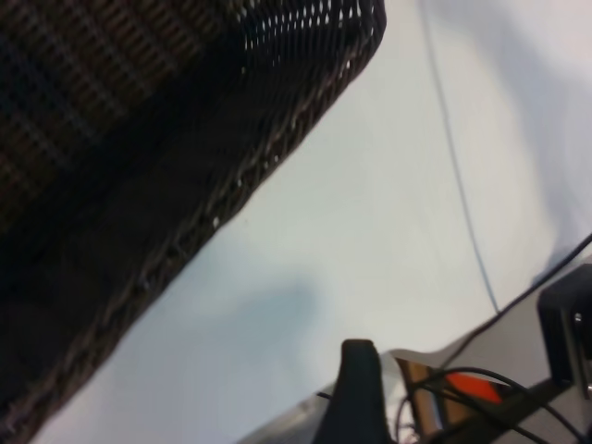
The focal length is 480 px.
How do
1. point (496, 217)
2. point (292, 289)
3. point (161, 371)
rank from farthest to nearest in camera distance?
point (496, 217) > point (292, 289) > point (161, 371)

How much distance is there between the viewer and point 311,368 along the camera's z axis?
1.275 feet

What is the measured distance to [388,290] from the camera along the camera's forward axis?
43.1cm

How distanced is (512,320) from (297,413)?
0.920 ft

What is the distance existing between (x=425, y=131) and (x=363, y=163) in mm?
79

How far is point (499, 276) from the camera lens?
51.5 centimetres

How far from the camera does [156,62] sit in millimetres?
297

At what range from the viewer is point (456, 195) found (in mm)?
472

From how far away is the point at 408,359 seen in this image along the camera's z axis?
44.8cm

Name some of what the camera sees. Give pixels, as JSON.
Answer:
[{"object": "basket wall", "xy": [186, 166]}]

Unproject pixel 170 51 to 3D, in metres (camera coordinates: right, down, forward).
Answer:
(-0.082, -0.099, 0.301)

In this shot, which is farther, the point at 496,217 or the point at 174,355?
the point at 496,217

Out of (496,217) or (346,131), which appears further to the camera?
(496,217)

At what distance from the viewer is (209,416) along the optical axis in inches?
13.55

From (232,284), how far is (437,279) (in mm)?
214

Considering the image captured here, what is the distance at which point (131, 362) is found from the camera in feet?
1.032

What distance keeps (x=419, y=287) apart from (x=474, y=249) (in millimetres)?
84

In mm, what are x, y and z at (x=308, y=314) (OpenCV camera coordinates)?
(5, 84, 386)
